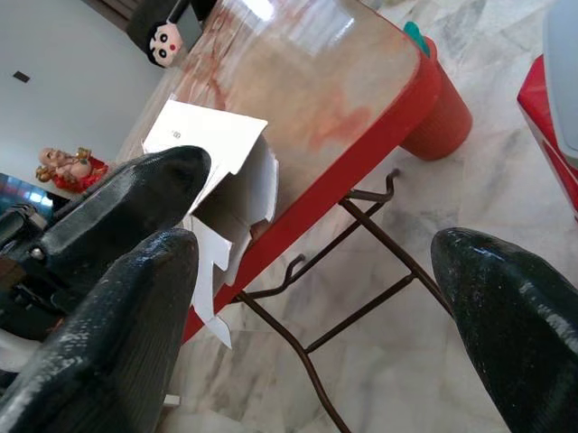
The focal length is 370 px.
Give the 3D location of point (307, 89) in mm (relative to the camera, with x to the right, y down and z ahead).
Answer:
(12, -73, 212)

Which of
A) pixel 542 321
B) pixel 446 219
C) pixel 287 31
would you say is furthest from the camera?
pixel 446 219

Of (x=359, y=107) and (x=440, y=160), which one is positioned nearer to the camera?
(x=359, y=107)

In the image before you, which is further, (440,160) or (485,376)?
(440,160)

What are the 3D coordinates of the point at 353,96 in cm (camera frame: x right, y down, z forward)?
(3.2, -5.7, 17.2)

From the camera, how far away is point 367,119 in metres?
0.157

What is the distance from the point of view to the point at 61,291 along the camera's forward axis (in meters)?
0.149

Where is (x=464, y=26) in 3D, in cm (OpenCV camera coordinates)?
(57.5, -61.0, 116.1)

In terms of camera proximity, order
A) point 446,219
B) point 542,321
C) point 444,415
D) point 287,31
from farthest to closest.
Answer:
point 446,219 → point 444,415 → point 287,31 → point 542,321

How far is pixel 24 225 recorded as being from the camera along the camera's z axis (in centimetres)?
16.4

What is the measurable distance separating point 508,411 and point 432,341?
86.1 centimetres

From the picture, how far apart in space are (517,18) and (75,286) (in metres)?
1.265

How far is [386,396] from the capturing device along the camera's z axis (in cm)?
87.0

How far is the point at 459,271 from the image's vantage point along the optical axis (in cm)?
8.5

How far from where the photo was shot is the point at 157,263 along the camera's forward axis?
74mm

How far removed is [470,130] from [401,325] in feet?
1.834

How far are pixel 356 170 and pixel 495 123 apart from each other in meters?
0.952

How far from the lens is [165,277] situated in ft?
0.246

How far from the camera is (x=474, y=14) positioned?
1145 millimetres

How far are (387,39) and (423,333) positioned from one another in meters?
0.828

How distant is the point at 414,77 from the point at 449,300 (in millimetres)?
95

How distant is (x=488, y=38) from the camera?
106.1cm

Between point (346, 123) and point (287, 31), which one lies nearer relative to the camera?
point (346, 123)
